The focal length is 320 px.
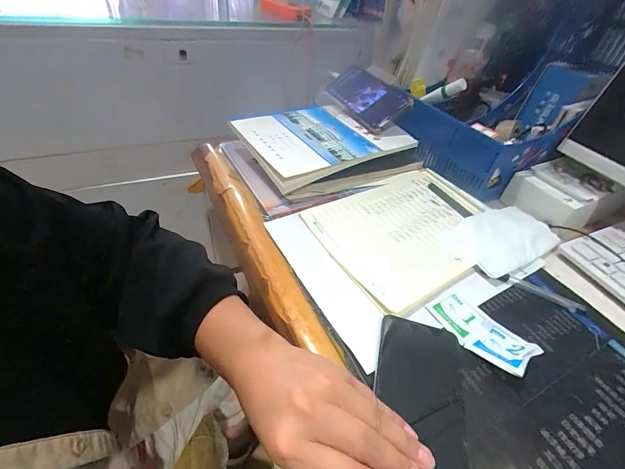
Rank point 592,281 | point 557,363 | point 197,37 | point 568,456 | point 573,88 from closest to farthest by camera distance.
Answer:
point 568,456 → point 557,363 → point 592,281 → point 573,88 → point 197,37

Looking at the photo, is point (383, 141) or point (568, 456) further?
point (383, 141)

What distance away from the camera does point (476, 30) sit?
55.3 centimetres

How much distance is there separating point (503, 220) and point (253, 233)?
343mm

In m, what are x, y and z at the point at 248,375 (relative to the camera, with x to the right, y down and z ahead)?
(-0.048, 0.105, 0.237)

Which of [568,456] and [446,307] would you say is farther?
[446,307]

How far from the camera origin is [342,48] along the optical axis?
960 mm

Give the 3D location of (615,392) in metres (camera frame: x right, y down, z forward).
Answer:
(0.276, 0.144, 0.290)

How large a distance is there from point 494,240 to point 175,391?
0.47 metres

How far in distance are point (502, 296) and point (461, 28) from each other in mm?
483

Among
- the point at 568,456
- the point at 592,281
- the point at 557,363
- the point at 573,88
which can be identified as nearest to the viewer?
the point at 568,456

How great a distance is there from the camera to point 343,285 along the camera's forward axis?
468mm

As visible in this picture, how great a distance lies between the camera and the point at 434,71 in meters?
0.60

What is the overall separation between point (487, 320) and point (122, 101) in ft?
3.04

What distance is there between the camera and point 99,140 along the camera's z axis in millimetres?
905

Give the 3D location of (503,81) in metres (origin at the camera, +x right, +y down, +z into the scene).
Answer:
(0.327, -0.261, 0.542)

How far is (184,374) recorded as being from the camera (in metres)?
0.45

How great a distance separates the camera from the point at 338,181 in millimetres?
473

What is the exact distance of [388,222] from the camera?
43.0 centimetres

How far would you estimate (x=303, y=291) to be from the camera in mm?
333

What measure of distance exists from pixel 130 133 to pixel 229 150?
533 mm

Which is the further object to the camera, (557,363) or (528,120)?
(528,120)

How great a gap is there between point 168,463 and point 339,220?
0.40 meters
